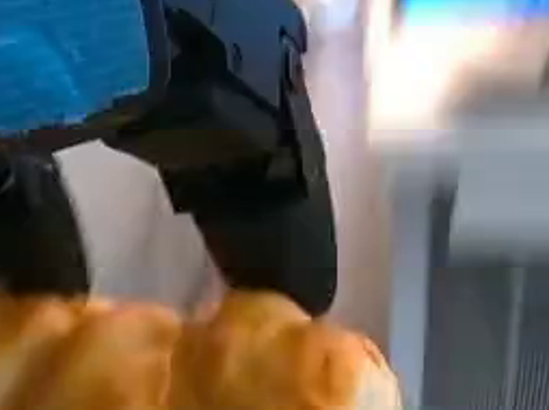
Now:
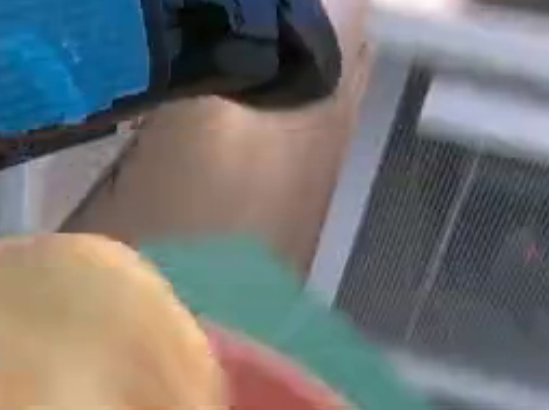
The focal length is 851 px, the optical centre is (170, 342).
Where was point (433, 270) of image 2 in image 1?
[509, 382]
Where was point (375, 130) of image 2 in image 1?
[410, 260]
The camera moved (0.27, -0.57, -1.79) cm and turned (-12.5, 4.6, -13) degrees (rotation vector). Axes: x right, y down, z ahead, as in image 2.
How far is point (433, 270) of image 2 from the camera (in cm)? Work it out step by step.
In image 1: (509, 382)
Lens distortion: small
With the camera's turn undone = (509, 382) rotated by (12.5, -4.6, 13) degrees = (437, 264)
Disparity in y = 264 - 270 = -6 px, too small to triangulate
Estimated depth ≈ 121.9 cm
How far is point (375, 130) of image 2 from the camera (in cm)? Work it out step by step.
In image 1: (410, 260)
Lens distortion: small
With the camera's turn undone = (410, 260) rotated by (12.5, -4.6, 13) degrees = (379, 122)
Disparity in y = 122 - 130 = -8 px, too small to triangulate
Estimated depth ≈ 111.0 cm
